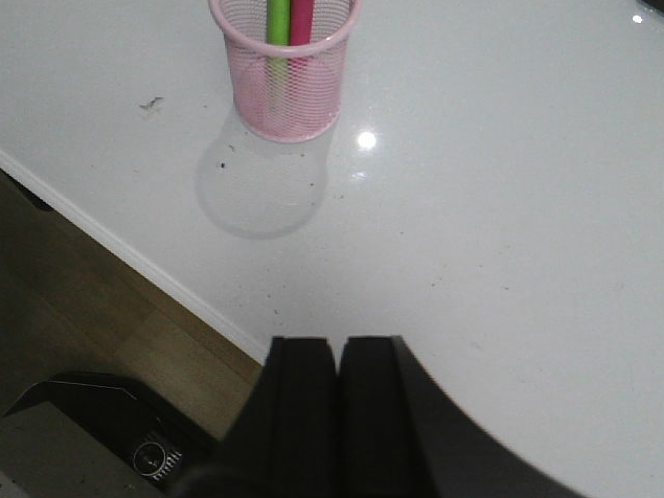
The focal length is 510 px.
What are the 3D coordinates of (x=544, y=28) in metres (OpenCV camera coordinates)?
(0.178, -0.184, 0.432)

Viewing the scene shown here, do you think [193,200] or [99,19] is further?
[99,19]

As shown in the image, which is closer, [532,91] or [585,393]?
[585,393]

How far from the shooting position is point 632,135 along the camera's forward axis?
399 millimetres

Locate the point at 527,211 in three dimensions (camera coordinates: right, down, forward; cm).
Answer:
(14.0, -2.7, 37.1)

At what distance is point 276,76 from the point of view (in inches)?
12.28

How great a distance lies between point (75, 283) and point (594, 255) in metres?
1.065

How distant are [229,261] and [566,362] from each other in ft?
0.748

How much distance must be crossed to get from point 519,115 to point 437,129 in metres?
0.066

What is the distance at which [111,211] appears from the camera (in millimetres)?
352

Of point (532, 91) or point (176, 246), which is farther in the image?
point (532, 91)

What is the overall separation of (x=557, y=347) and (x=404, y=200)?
5.51 inches

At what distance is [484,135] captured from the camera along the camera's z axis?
15.42 inches

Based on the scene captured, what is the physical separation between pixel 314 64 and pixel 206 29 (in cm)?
15.4

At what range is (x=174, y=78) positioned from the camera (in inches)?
15.50

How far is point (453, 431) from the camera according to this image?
0.082 m

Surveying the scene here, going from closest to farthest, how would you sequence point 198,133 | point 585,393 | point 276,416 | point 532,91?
point 276,416 → point 585,393 → point 198,133 → point 532,91

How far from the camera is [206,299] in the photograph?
33.5cm

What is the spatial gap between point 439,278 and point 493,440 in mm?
274

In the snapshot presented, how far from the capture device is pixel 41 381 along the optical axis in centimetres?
105.1

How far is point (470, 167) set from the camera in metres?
0.381

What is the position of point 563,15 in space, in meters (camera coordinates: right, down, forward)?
(0.196, -0.199, 0.438)

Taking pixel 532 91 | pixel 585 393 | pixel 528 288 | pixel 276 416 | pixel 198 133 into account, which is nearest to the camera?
pixel 276 416
